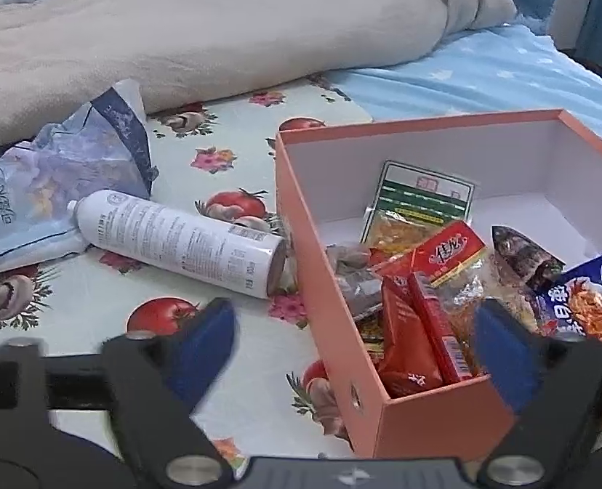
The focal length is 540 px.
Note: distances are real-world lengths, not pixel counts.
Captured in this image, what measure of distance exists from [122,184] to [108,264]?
84 mm

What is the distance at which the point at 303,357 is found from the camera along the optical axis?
1.470 feet

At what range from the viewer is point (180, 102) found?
29.33 inches

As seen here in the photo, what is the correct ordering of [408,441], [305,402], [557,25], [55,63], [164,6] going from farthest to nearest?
[557,25] > [164,6] > [55,63] > [305,402] > [408,441]

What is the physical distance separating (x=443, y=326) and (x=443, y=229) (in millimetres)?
124

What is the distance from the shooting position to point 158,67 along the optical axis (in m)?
0.71

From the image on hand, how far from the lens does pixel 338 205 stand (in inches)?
22.48

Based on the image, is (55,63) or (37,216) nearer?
(37,216)

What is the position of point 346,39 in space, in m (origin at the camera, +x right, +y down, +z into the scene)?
(0.069, -0.326, 0.821)

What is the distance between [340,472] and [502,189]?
600 mm

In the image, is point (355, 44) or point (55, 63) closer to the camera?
point (55, 63)

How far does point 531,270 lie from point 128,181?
408 mm

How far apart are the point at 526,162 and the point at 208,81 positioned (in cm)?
44.7

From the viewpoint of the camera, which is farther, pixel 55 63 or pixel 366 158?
pixel 55 63

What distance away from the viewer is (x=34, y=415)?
0.07 metres

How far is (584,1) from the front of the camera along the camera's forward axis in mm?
2168

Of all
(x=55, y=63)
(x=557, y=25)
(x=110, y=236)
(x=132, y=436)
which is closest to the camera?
(x=132, y=436)

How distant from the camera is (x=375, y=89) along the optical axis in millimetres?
810

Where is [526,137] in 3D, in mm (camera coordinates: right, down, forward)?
(253, -118, 568)

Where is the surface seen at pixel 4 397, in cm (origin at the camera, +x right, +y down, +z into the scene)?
(-5.3, 2.8, 8.4)

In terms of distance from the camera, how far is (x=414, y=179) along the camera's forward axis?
21.86 inches

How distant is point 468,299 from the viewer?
457mm

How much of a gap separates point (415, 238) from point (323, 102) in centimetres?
32.9
